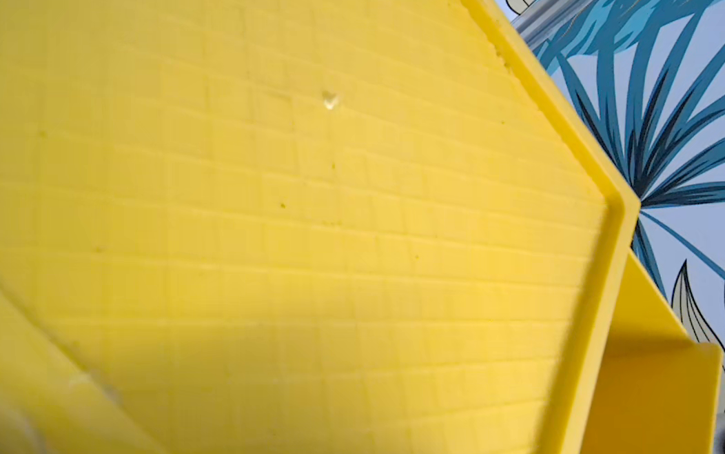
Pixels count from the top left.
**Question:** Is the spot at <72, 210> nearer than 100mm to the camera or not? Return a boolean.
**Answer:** True

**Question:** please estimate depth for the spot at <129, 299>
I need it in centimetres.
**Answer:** 6.7cm.

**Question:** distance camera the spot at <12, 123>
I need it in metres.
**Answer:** 0.064m.

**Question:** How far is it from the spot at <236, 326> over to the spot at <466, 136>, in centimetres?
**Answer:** 9.3cm.

